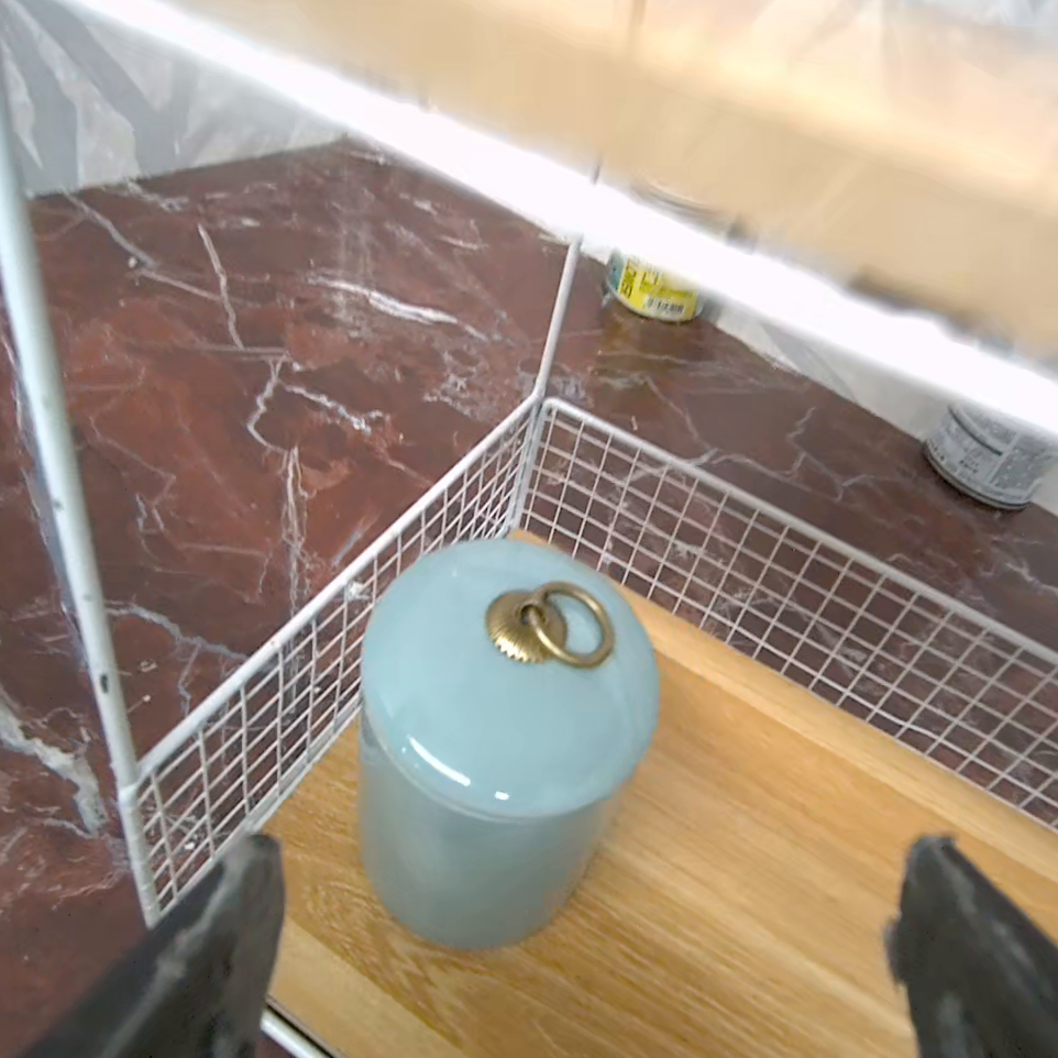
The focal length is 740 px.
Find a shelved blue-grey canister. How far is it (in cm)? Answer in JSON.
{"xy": [513, 689], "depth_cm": 19.0}
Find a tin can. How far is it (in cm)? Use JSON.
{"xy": [989, 459], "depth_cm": 47.1}
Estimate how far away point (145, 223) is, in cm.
49.6
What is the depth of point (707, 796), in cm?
27.8
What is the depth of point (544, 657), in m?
0.20
